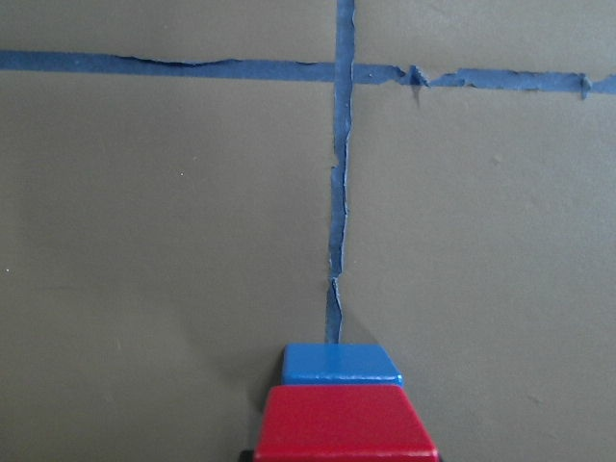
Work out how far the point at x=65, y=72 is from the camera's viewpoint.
It's 0.226 m away.
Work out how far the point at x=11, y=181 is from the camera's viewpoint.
It's 0.226 m away.
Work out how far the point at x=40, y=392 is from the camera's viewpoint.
It's 0.229 m away.
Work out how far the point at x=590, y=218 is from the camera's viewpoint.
It's 0.234 m away.
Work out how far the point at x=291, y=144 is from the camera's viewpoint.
It's 0.229 m away.
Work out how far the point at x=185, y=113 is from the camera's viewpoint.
It's 0.228 m away.
